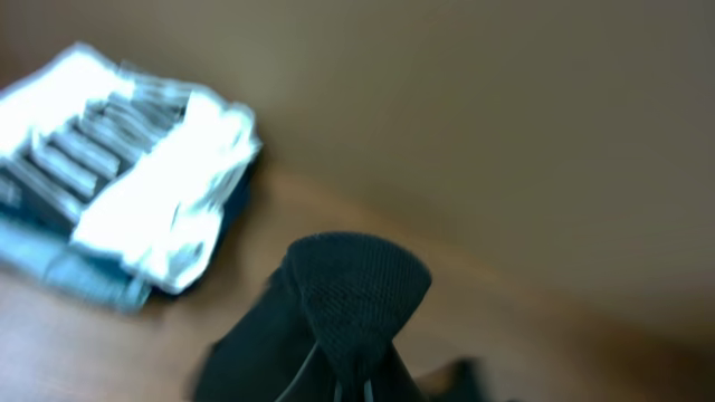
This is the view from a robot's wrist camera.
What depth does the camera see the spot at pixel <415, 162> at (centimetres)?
about 52.2 centimetres
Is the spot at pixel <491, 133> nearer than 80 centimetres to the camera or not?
yes
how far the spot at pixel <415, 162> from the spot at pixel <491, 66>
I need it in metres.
about 0.175 metres
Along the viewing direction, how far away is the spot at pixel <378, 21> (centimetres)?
about 37.1 centimetres
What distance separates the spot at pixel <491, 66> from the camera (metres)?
about 0.382 metres
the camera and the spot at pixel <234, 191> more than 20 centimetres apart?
yes
